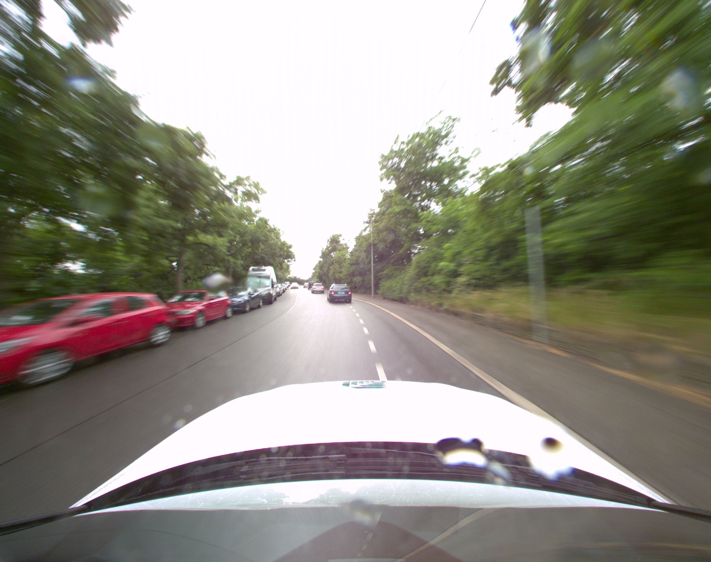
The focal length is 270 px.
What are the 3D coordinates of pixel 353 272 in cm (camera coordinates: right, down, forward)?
(-104, -110, 3987)

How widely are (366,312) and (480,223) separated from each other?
21.2ft

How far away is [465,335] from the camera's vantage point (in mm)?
7085

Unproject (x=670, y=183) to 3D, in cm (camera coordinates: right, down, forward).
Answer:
(674, -205, 579)

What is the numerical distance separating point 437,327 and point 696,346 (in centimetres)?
530

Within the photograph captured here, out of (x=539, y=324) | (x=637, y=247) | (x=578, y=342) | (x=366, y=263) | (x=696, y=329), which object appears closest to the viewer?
(x=696, y=329)

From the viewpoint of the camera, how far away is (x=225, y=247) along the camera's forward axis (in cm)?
1695

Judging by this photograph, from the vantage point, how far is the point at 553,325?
5.78 m

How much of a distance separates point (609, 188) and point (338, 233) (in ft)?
159

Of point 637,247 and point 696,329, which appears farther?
point 637,247

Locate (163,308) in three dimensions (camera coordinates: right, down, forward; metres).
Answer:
(-5.38, 0.79, 7.26)

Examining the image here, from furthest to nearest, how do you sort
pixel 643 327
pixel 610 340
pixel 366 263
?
1. pixel 366 263
2. pixel 610 340
3. pixel 643 327

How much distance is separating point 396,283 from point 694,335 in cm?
1647

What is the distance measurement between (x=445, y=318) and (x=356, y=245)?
2587cm

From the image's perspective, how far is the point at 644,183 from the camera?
16.2 ft

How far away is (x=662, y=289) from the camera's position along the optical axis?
4.29 metres

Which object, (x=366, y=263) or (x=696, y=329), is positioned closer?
(x=696, y=329)

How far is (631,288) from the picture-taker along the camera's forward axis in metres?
5.34

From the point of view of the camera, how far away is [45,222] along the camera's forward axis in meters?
7.12

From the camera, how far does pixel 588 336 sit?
4.82 metres

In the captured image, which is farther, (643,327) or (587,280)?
(587,280)

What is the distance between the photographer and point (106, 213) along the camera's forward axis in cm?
919

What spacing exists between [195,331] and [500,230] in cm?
1122
